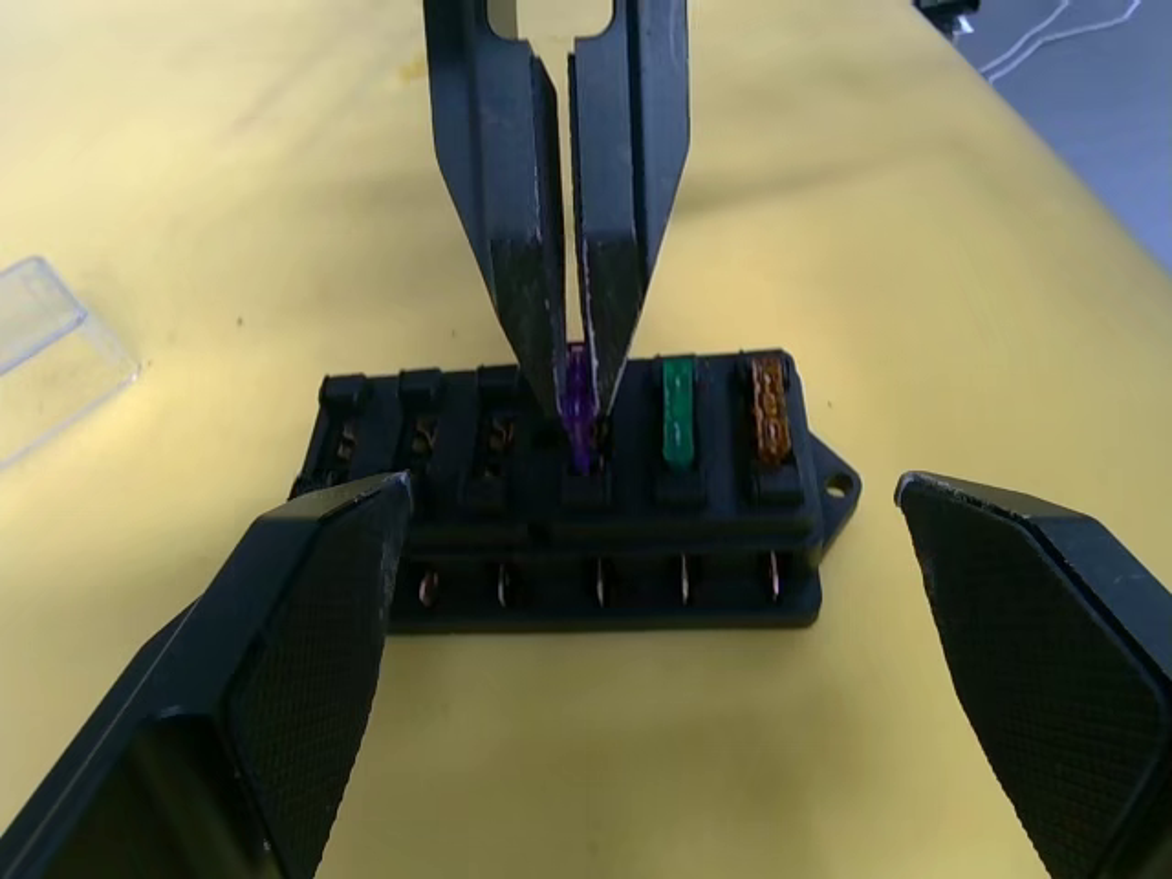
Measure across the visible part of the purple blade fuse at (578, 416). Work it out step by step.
Physical size ≈ 2.4 cm
Endpoints: (578, 343), (578, 473)
Size in the image = 473 - 343 = 130 px
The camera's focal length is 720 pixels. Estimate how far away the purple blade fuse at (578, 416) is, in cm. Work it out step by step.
Distance = focal length × physical size / size in the image = 720 × 2.4 / 130 = 13.3 cm
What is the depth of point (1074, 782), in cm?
6.7
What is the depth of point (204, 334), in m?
0.194
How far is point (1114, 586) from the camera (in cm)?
6.5
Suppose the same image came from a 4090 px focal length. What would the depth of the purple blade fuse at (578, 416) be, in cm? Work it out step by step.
Distance = focal length × physical size / size in the image = 4090 × 2.4 / 130 = 75.5 cm
